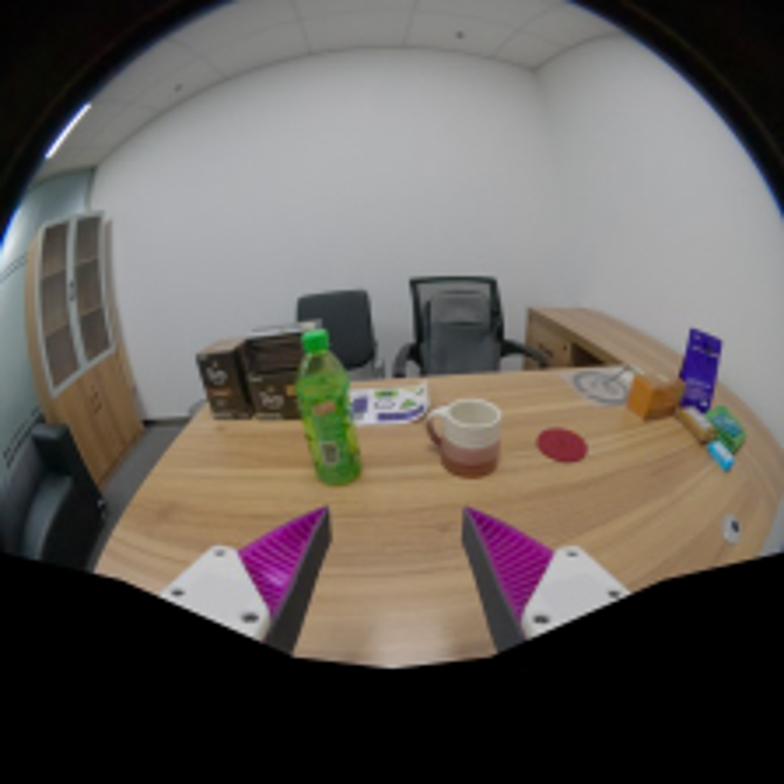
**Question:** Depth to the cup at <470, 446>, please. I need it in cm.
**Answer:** About 37.2 centimetres.

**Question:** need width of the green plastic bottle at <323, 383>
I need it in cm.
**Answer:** About 5.4 centimetres.

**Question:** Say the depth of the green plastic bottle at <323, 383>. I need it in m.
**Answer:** About 0.336 metres.

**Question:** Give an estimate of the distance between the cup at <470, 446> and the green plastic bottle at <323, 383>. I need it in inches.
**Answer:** About 7.7 inches.

